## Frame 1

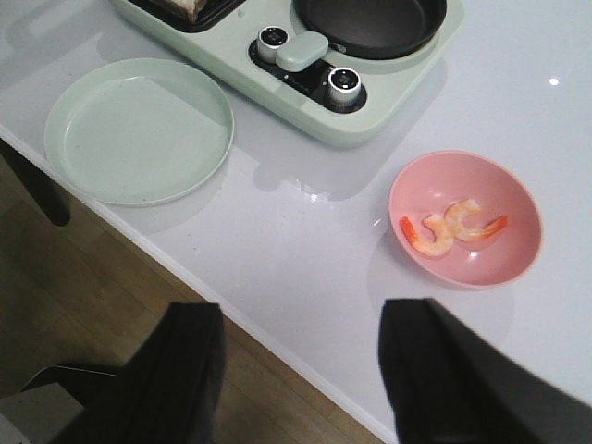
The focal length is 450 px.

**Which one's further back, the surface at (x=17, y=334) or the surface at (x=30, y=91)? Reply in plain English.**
From the camera's viewpoint, the farther of the surface at (x=17, y=334) and the surface at (x=30, y=91) is the surface at (x=17, y=334).

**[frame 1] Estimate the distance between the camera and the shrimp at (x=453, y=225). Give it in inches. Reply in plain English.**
Measured from the camera, the shrimp at (x=453, y=225) is 17.2 inches away.

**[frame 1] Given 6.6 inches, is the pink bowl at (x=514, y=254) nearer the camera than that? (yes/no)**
no

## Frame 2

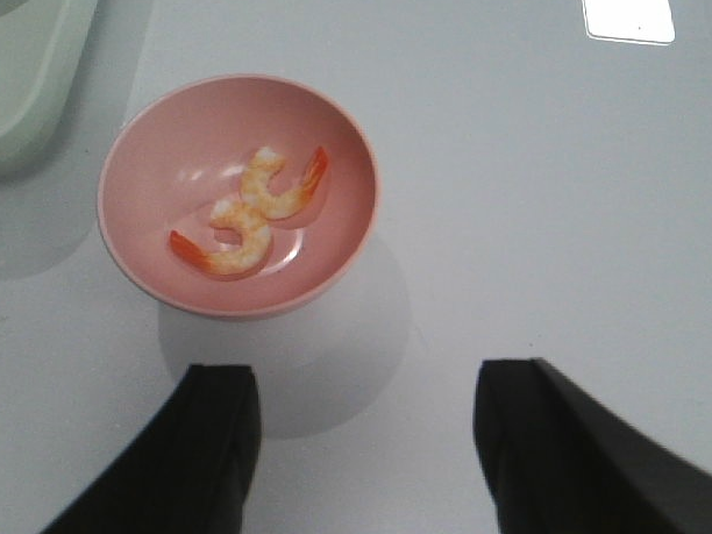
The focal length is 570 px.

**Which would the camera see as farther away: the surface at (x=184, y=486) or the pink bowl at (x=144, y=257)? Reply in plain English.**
Checking the surface at (x=184, y=486) against the pink bowl at (x=144, y=257), the farther from the camera turns out to be the pink bowl at (x=144, y=257).

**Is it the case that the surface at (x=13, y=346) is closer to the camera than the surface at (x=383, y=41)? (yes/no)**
yes

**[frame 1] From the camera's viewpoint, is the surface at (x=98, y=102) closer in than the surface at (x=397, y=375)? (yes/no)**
no

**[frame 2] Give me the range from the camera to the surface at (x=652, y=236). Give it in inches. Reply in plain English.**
The distance from the camera to the surface at (x=652, y=236) comes out to 13.6 inches.

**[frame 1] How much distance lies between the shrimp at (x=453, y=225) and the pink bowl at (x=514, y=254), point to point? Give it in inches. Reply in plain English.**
The distance separating the shrimp at (x=453, y=225) and the pink bowl at (x=514, y=254) is roughly 2.3 inches.

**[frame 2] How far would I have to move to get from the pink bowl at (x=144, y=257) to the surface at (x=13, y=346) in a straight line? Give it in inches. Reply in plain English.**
Going straight from the pink bowl at (x=144, y=257) to the surface at (x=13, y=346) covers 3.5 inches.

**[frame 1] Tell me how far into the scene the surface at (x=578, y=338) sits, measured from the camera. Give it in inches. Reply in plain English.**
The surface at (x=578, y=338) lies at roughly 16.1 inches from the camera.

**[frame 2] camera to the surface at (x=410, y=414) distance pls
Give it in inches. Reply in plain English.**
The photo places the surface at (x=410, y=414) at a depth of 11.7 inches.

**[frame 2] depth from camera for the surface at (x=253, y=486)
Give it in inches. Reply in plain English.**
The distance from the camera to the surface at (x=253, y=486) comes out to 11.1 inches.

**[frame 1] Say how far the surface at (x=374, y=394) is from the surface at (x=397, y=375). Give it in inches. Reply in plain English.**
The surface at (x=397, y=375) lies at a distance from the surface at (x=374, y=394) of about 12.1 inches.

